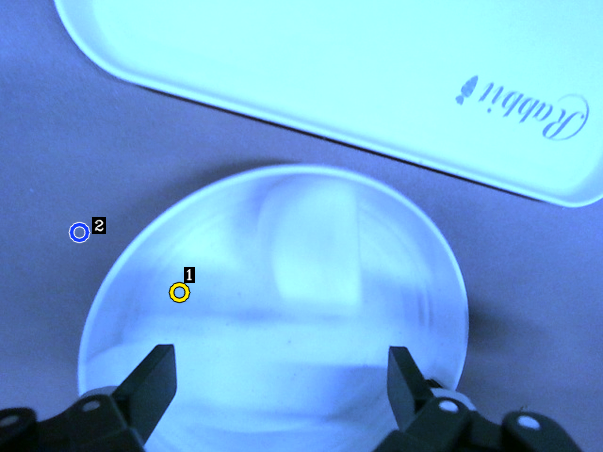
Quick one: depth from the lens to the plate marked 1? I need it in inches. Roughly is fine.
About 7 inches.

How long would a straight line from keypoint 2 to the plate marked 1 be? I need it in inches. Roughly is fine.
About 2 inches.

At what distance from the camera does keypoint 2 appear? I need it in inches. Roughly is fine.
About 7 inches.

